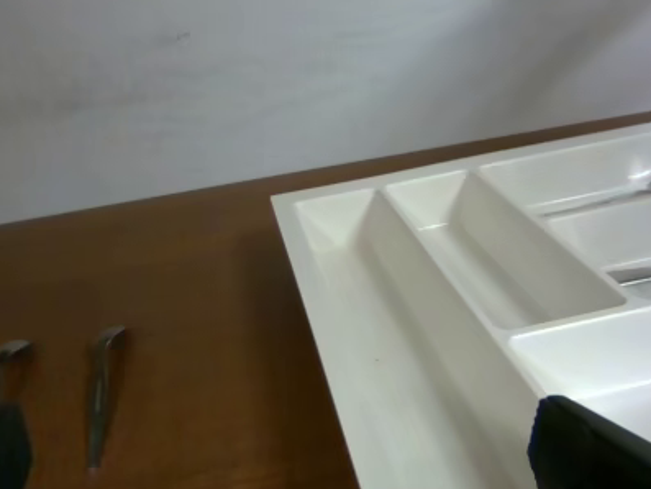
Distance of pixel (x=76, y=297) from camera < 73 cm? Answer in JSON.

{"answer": true}

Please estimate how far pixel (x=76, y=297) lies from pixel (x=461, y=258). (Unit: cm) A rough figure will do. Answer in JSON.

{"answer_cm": 32}

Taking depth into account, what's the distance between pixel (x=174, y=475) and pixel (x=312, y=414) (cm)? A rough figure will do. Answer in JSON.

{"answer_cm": 8}

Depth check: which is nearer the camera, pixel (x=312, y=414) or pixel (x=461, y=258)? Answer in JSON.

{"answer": "pixel (x=312, y=414)"}

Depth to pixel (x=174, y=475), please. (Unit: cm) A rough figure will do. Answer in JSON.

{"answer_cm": 28}

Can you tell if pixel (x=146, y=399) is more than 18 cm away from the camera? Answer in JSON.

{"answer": true}

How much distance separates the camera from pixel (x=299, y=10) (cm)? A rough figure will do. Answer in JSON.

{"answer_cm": 53}

